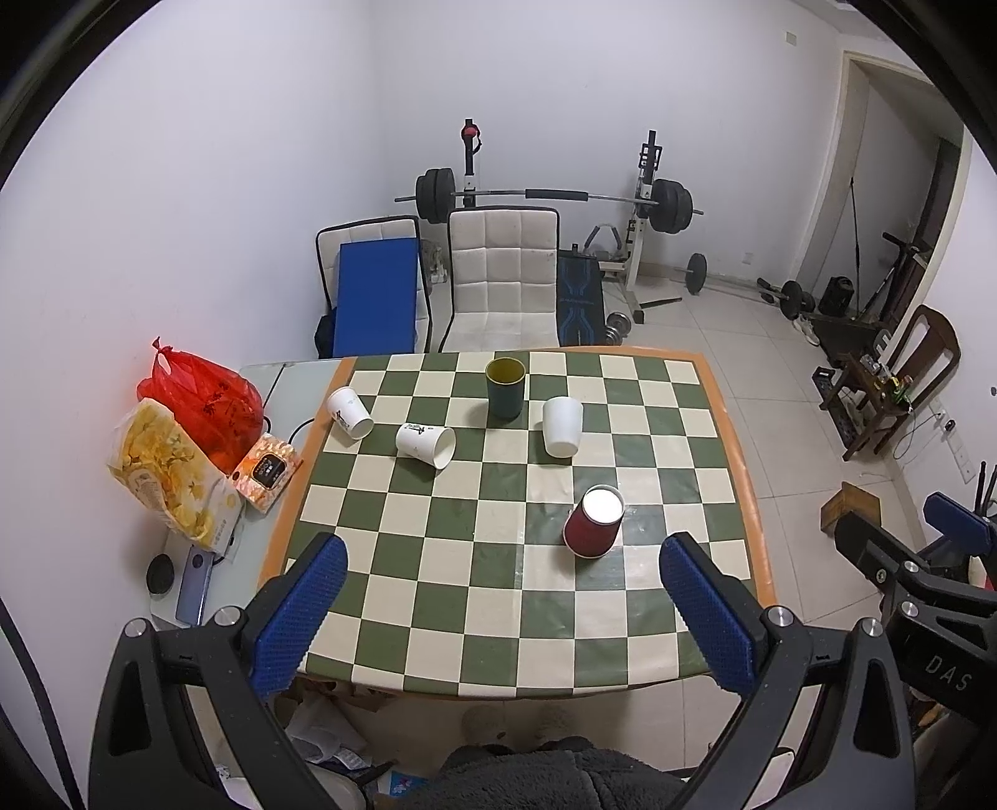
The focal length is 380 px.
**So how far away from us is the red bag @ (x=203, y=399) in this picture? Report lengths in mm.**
573

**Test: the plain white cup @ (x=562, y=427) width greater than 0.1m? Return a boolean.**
False

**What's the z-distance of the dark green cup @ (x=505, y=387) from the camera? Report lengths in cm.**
65.4

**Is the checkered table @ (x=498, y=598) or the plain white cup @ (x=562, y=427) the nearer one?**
checkered table

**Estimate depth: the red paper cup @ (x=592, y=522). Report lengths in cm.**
48.8

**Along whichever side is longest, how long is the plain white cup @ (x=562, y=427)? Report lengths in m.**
0.107

